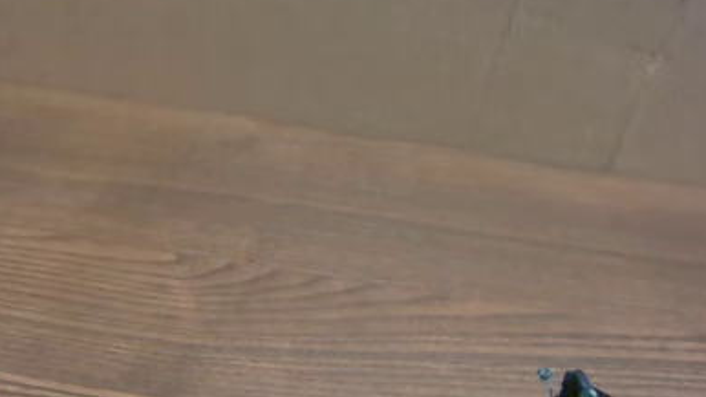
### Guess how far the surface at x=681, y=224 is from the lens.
58.0 centimetres

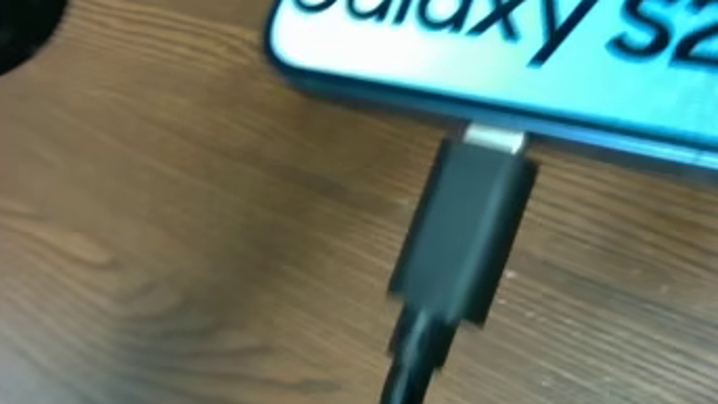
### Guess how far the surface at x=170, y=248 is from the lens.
41.1 centimetres

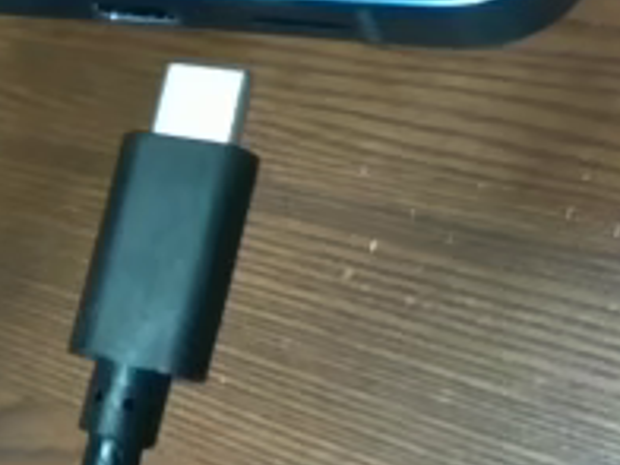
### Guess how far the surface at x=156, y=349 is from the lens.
8.5 centimetres

